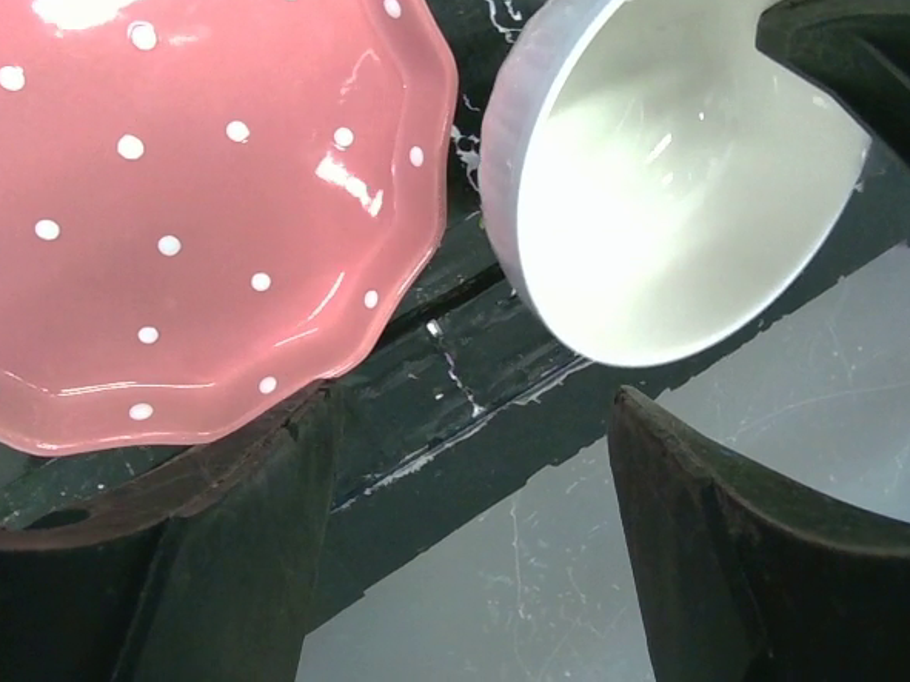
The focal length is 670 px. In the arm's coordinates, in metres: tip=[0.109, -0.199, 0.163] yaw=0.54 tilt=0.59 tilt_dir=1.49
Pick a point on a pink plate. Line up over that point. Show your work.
Pink plate: pixel (134, 174)
Spot straight below the gripper: (377, 270)
Gap right in the image ≈ -0.070 m
Gap up in the image ≈ 0.037 m
Image right, in the arm's axes = (cos(yaw), sin(yaw)) = (cos(0.54), sin(0.54)) = (0.858, 0.514)
Image up, in the arm's axes = (-sin(yaw), cos(yaw)) = (-0.514, 0.858)
Move = gap right × image right + gap up × image up = -0.070 × (0.858, 0.514) + 0.037 × (-0.514, 0.858) = (-0.079, -0.004) m
Target = tip + move = (0.109, -0.199) + (-0.079, -0.004) = (0.030, -0.203) m
Distance to move = √((-0.079)² + (-0.004)²) = 0.079 m
Lined up before the move (within 0.02 m)? 0.079 ≥ 0.02, so no
